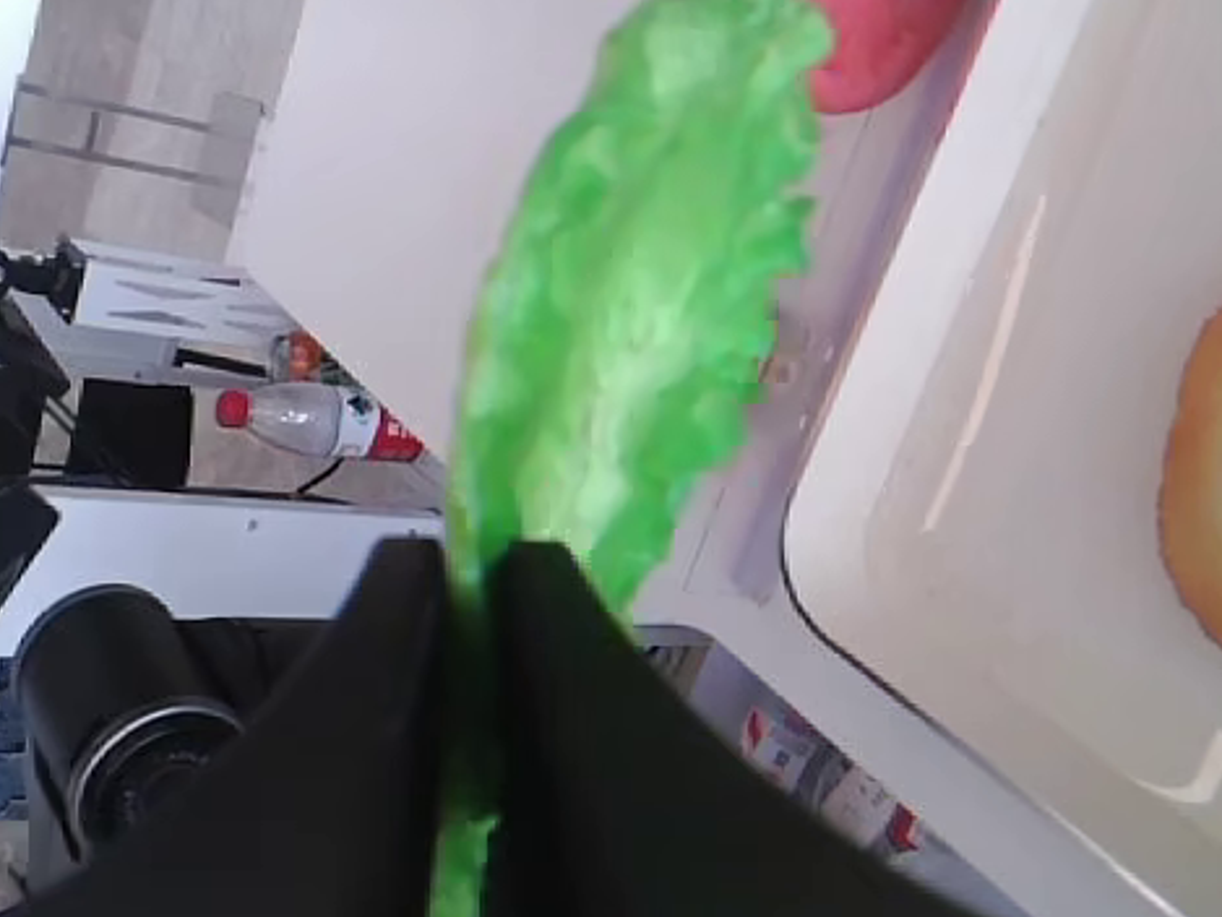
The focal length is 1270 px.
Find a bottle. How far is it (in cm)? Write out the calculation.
Pixel: (313, 418)
Opposite edges: (318, 457), (322, 384)
Apparent span = sqrt((322 - 318)^2 + (457 - 384)^2) = 73 px
True span: about 7.5 cm
Depth = focal length * true span / apparent span = 1270 * 7.5 / 73 = 130.5 cm
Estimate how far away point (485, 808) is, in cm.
11.8
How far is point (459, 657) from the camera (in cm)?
11.6
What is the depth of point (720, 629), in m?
0.417
